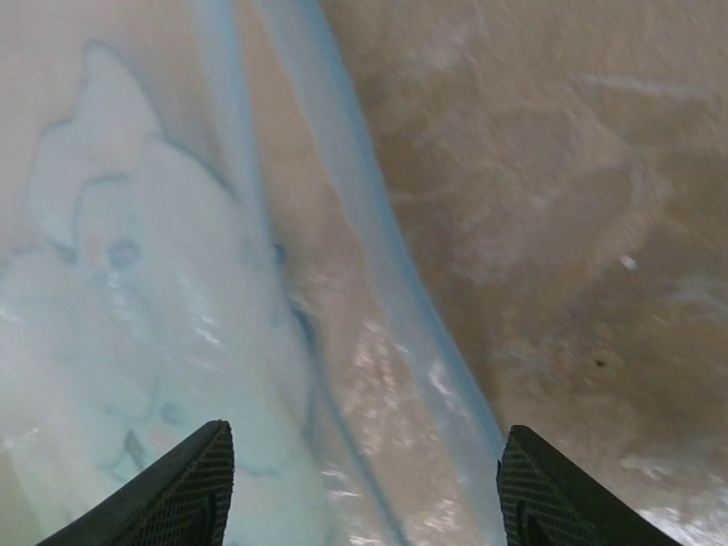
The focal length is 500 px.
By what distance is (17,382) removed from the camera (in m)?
0.230

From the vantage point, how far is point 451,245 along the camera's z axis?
0.107 metres

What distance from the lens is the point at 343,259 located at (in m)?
0.122

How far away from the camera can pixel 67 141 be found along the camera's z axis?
17.7 cm

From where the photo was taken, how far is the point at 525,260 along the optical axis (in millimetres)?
100

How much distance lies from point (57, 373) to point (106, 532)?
0.176 meters

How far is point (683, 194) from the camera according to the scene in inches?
3.30

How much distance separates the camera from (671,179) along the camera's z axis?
0.277ft

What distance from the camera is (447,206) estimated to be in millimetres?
106

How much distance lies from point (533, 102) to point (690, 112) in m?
0.026

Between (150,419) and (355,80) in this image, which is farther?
(150,419)

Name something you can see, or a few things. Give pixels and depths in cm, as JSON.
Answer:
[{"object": "zip-top bag", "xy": [129, 299], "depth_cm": 17.1}, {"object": "zipper", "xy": [380, 299], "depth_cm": 11.9}]

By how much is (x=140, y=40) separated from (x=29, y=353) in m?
0.150

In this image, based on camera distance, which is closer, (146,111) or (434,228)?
(434,228)

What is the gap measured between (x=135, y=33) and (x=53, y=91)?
51 millimetres

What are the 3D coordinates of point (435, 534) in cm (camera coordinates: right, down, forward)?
(1.8, 6.5, 12.2)

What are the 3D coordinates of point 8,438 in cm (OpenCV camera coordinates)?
(-17.9, 8.3, 24.7)

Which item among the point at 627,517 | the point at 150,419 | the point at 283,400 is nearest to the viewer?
the point at 627,517
